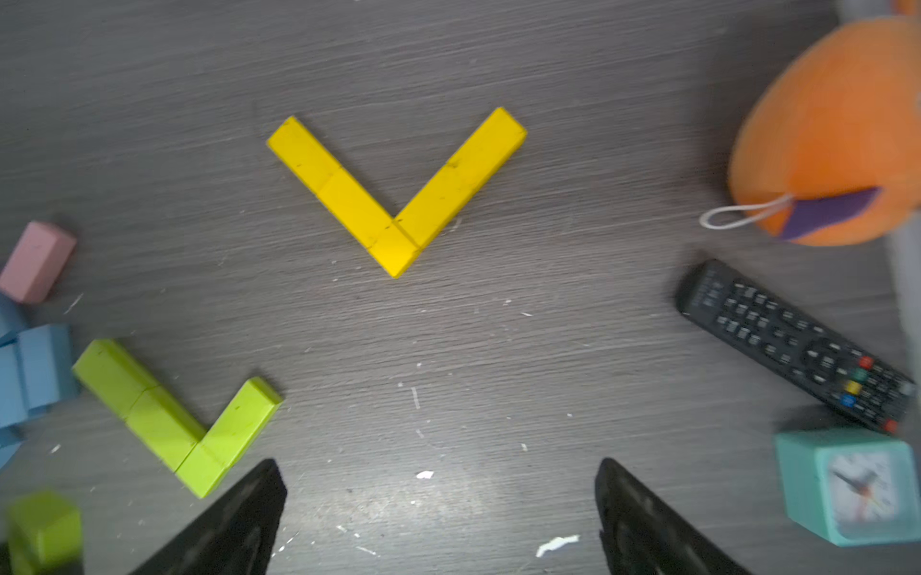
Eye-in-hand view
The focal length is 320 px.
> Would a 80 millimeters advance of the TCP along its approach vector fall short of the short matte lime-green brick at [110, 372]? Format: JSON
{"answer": true}
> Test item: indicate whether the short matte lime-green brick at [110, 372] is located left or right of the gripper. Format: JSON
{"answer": "left"}
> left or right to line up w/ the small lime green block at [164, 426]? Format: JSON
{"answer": "left"}
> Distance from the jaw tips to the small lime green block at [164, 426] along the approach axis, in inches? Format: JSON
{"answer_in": 4.8}
